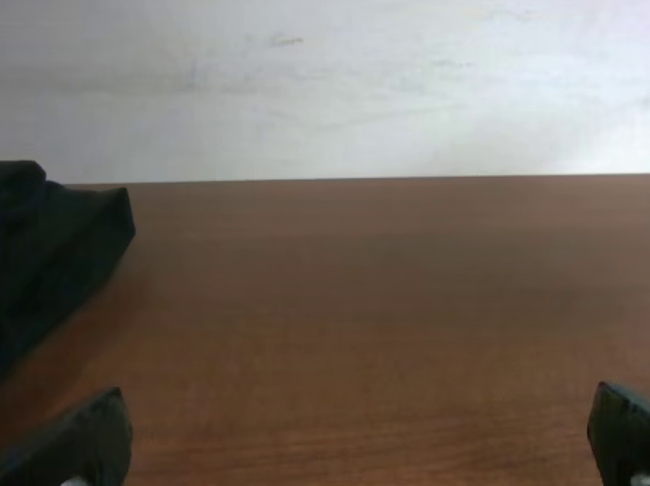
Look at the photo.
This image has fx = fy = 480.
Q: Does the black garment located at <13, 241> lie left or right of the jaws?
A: left
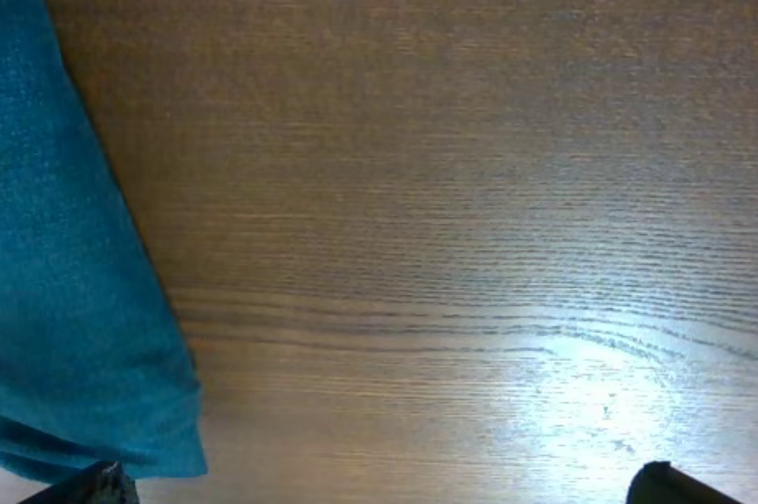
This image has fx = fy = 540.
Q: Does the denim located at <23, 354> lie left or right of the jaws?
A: left
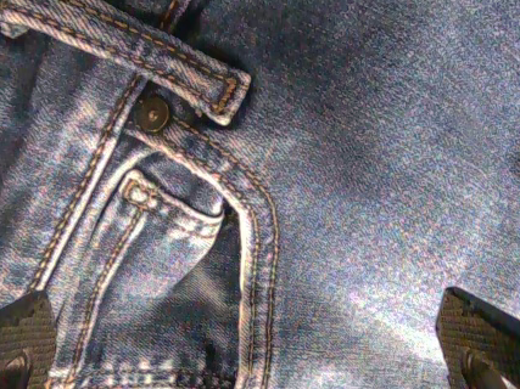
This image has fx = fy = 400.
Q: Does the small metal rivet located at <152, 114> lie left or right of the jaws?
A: left
